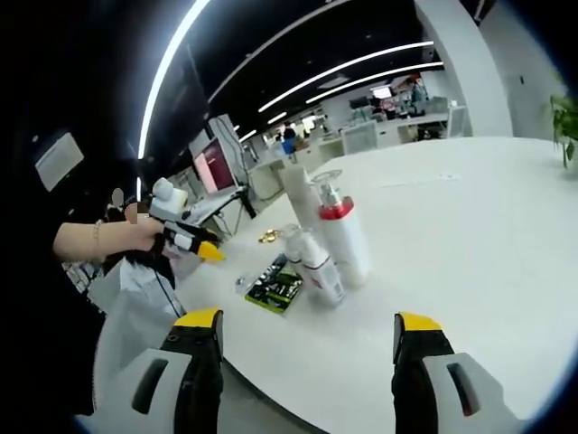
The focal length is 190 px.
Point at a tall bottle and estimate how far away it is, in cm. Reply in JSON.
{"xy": [340, 225], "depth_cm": 21.8}
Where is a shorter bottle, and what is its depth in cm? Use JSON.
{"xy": [320, 270], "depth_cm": 21.8}
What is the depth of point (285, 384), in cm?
16.5
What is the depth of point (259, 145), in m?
5.081
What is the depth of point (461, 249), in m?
0.217
